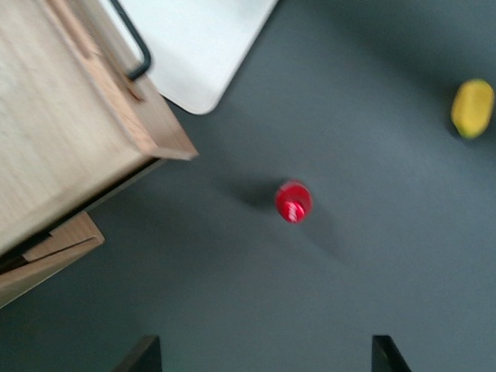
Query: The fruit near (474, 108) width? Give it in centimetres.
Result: ~6 centimetres
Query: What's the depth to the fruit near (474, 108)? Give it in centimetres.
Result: ~56 centimetres
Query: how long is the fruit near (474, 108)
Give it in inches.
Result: ~4 inches
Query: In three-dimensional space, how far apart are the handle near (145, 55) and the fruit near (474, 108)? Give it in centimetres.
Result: ~48 centimetres
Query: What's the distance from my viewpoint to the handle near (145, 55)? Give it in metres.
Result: ~0.34 metres
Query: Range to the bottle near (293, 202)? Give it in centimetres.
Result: ~45 centimetres
